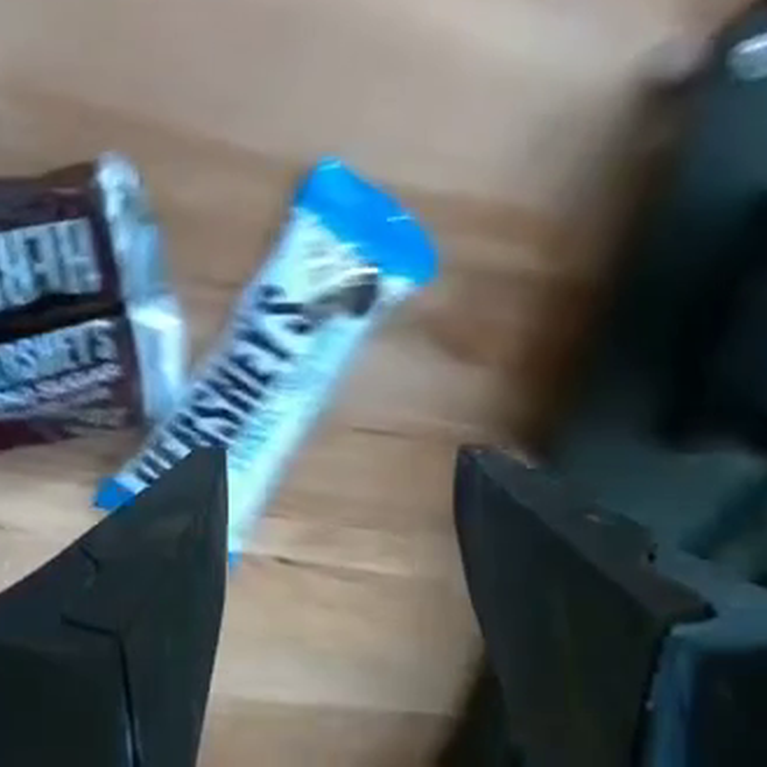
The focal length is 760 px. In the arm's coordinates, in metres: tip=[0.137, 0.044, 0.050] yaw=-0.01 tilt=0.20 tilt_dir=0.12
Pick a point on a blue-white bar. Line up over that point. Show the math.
Blue-white bar: at (266, 336)
Spot straight below the gripper: (264, 332)
Error right in the image ≈ 0.000 m
Error up in the image ≈ -0.001 m
Image right, in the arm's axes = (cos(yaw), sin(yaw)) = (cos(-0.01), sin(-0.01)) = (1.000, -0.010)
Image up, in the arm's axes = (-sin(yaw), cos(yaw)) = (0.010, 1.000)
Move = error right × image right + error up × image up = 0.000 × (1.000, -0.010) + (-0.001) × (0.010, 1.000) = (0.000, -0.001) m
Goal = tip + move = (0.137, 0.044) + (0.000, -0.001) = (0.137, 0.043) m
Distance to move = √(0.000² + (-0.001)²) = 0.001 m
Lined up before the move (within 0.02 m)? 0.001 < 0.02, so yes
